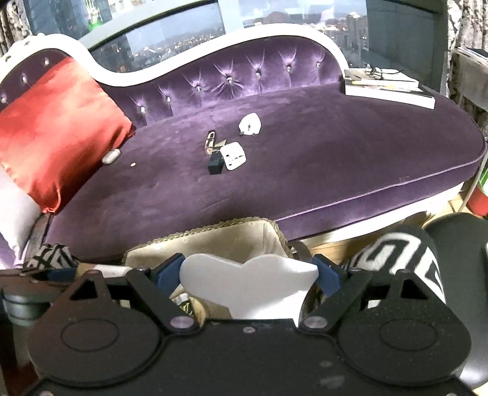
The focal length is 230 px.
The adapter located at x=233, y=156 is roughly 4 cm across.
